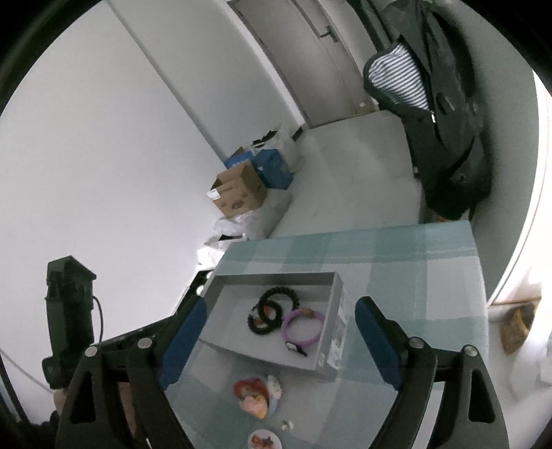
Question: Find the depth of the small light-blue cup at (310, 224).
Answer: No small light-blue cup in view, so I can't say.

Question: What's the depth of the shallow grey tray in this frame?
Answer: Somewhere near 19 cm.

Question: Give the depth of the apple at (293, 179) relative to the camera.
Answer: No apple in view, so I can't say.

Question: Work out how far the surface at (196, 152) is from the table at (414, 259).
Answer: Best guess: 129 cm.

